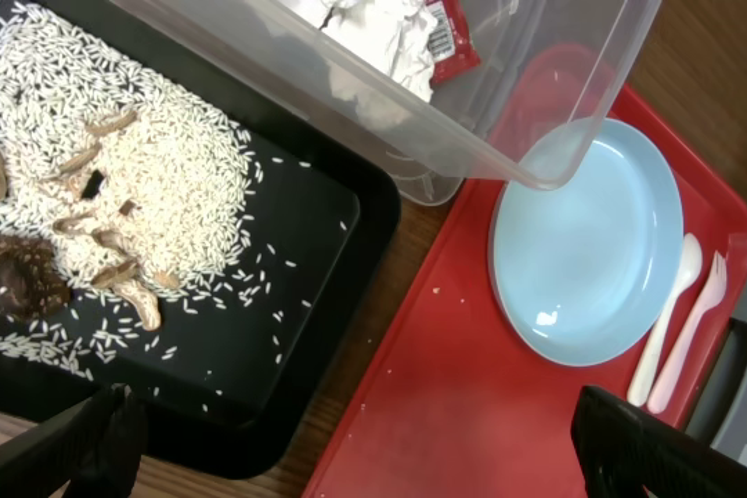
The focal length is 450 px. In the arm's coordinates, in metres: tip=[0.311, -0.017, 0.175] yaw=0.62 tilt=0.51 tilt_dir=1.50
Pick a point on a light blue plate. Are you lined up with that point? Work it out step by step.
Light blue plate: pixel (587, 237)
Spot straight below the gripper: (253, 286)
Gap right in the picture ≈ 0.257 m
Gap up in the picture ≈ 0.028 m
Picture right, in the arm's axes = (cos(yaw), sin(yaw)) = (cos(0.62), sin(0.62)) = (0.814, 0.581)
Picture up, in the arm's axes = (-sin(yaw), cos(yaw)) = (-0.581, 0.814)
Move = gap right × picture right + gap up × picture up = 0.257 × (0.814, 0.581) + 0.028 × (-0.581, 0.814) = (0.193, 0.172) m
Target = tip + move = (0.311, -0.017) + (0.193, 0.172) = (0.504, 0.155) m
Distance to move = √(0.193² + 0.172²) = 0.259 m
Lined up (within 0.02 m)? 0.259 ≥ 0.02, so no
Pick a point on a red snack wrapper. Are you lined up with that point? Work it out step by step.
Red snack wrapper: pixel (455, 56)
Spot straight below the gripper: (253, 286)
Gap right in the picture ≈ 0.126 m
Gap up in the picture ≈ 0.146 m
Picture right, in the arm's axes = (cos(yaw), sin(yaw)) = (cos(0.62), sin(0.62)) = (0.814, 0.581)
Picture up, in the arm's axes = (-sin(yaw), cos(yaw)) = (-0.581, 0.814)
Move = gap right × picture right + gap up × picture up = 0.126 × (0.814, 0.581) + 0.146 × (-0.581, 0.814) = (0.018, 0.192) m
Target = tip + move = (0.311, -0.017) + (0.018, 0.192) = (0.329, 0.175) m
Distance to move = √(0.018² + 0.192²) = 0.193 m
Lined up (within 0.02 m)? 0.193 ≥ 0.02, so no
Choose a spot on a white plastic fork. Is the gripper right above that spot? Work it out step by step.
White plastic fork: pixel (715, 284)
Spot straight below the gripper: (253, 286)
Gap right in the picture ≈ 0.406 m
Gap up in the picture ≈ -0.015 m
Picture right, in the arm's axes = (cos(yaw), sin(yaw)) = (cos(0.62), sin(0.62)) = (0.814, 0.581)
Picture up, in the arm's axes = (-sin(yaw), cos(yaw)) = (-0.581, 0.814)
Move = gap right × picture right + gap up × picture up = 0.406 × (0.814, 0.581) + (-0.015) × (-0.581, 0.814) = (0.339, 0.224) m
Target = tip + move = (0.311, -0.017) + (0.339, 0.224) = (0.650, 0.207) m
Distance to move = √(0.339² + 0.224²) = 0.406 m
Lined up (within 0.02 m)? 0.406 ≥ 0.02, so no
